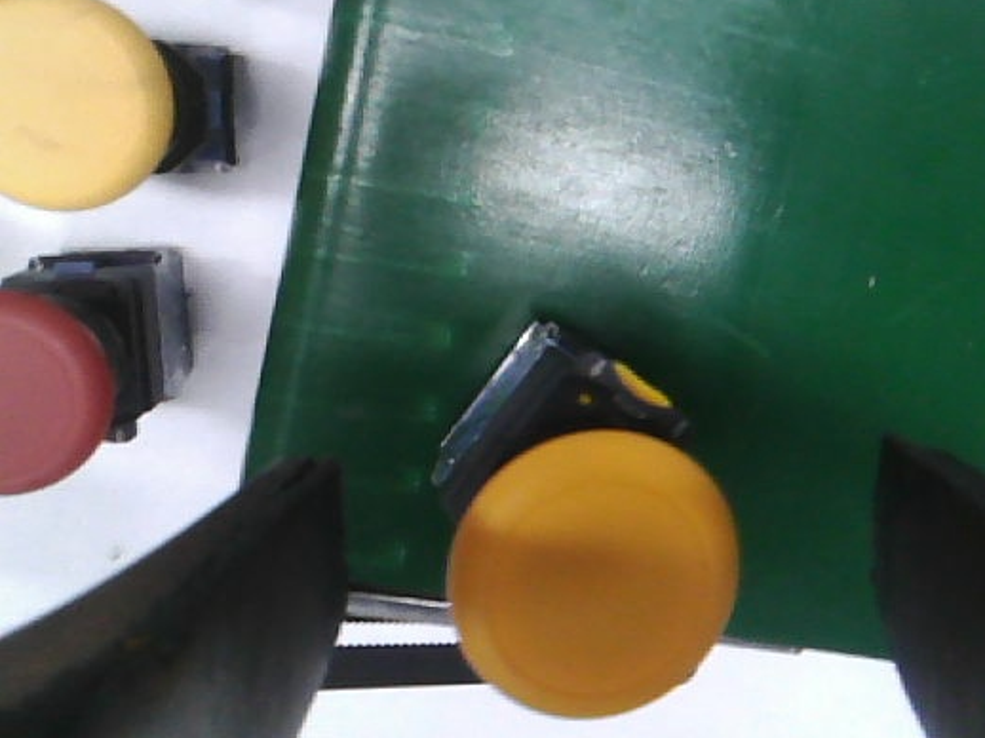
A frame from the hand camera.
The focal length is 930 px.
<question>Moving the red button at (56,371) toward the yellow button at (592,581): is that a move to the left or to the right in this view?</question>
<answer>right</answer>
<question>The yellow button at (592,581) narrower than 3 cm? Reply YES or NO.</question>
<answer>NO</answer>
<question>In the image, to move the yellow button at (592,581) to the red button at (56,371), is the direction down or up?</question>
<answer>up</answer>
